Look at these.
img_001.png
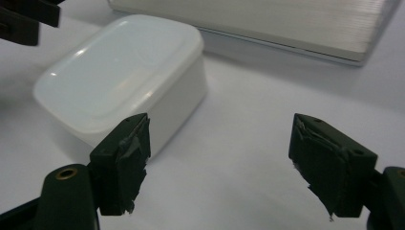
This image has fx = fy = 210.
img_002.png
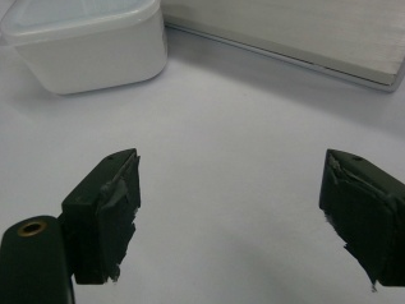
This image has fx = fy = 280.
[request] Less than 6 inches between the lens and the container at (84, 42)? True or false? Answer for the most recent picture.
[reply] false
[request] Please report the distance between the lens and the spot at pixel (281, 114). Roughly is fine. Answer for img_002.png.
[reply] approximately 8 inches
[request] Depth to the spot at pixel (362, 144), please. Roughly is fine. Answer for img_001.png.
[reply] approximately 6 inches
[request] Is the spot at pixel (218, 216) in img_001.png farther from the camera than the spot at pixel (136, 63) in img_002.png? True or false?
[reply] false
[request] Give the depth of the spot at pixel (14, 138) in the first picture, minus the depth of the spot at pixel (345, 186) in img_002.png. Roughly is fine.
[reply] 6 inches
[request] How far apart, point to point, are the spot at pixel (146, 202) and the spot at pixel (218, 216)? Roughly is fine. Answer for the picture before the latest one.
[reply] approximately 2 inches
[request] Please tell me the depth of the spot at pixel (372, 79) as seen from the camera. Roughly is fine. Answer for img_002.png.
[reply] approximately 8 inches
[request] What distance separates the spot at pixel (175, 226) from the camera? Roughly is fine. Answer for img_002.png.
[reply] approximately 6 inches
